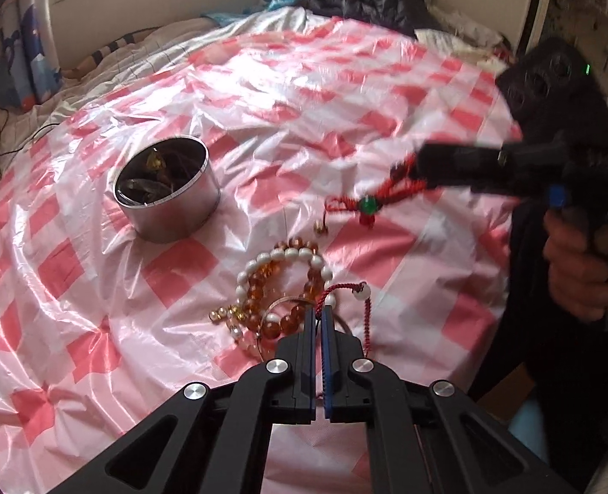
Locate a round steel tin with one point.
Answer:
[168, 197]

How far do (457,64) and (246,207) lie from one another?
2.269ft

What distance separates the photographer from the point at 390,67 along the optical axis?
1.669 ft

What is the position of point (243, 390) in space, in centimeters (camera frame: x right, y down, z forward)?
(-1.8, 4.2, 6.8)

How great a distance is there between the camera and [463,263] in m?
0.192

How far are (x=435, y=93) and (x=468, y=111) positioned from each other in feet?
0.223

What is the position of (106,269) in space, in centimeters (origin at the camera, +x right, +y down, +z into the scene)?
(-18.0, 2.0, 19.0)

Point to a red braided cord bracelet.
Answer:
(373, 197)

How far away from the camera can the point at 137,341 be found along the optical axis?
0.153 metres

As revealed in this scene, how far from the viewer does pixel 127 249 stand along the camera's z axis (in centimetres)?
20.3

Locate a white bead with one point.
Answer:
[363, 293]

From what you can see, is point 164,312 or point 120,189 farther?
point 120,189

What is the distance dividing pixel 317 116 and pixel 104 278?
32.0 centimetres

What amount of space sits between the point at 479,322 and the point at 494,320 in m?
0.019

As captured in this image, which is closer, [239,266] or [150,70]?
[239,266]

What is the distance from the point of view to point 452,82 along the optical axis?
0.447 metres

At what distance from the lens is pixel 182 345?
15.5cm

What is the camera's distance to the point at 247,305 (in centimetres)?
17.0

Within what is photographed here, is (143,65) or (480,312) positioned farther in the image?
(143,65)

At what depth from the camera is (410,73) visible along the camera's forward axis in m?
0.491
